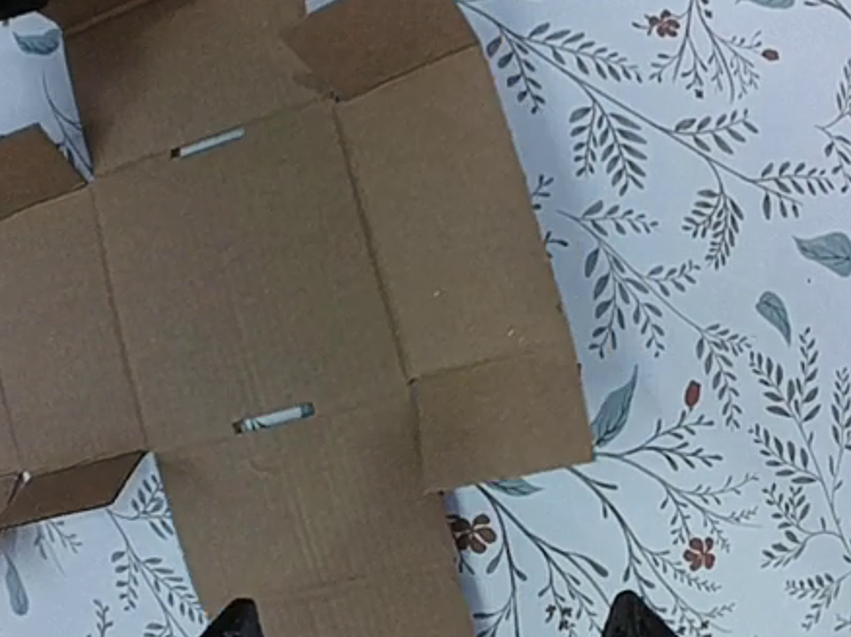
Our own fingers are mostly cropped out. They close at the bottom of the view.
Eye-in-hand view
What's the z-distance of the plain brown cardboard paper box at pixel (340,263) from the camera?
9.0 inches.
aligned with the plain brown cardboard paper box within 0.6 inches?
No.
